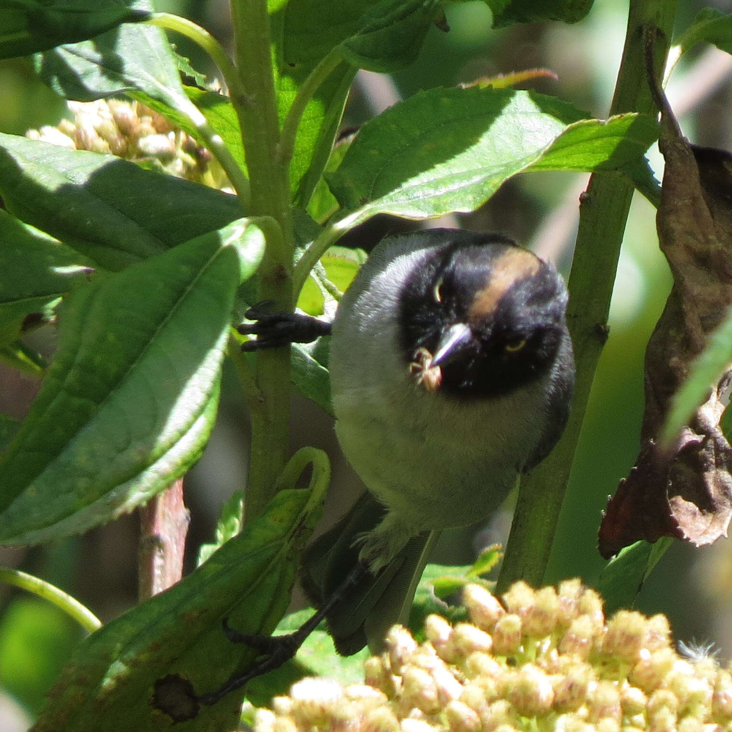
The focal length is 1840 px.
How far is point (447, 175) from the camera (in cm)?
31.9
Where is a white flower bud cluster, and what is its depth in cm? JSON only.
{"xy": [134, 138], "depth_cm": 37.7}
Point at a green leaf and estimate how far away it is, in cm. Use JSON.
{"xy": [71, 189], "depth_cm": 31.6}
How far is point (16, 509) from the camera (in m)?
0.259
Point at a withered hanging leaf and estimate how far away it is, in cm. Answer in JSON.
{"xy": [695, 309], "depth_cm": 31.0}
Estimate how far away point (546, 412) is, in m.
0.451
